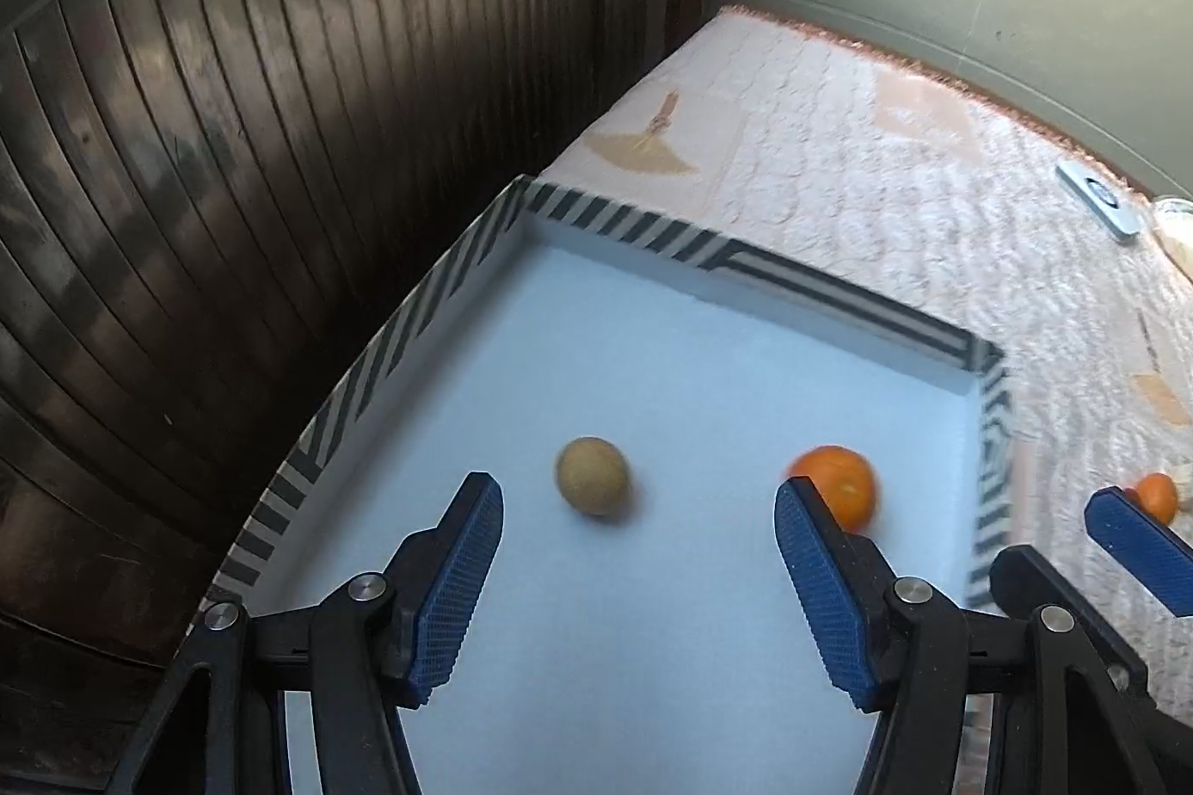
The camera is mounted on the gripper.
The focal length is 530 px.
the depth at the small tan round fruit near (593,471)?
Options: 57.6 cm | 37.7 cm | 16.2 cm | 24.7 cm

16.2 cm

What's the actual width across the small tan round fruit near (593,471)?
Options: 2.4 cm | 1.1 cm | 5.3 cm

2.4 cm

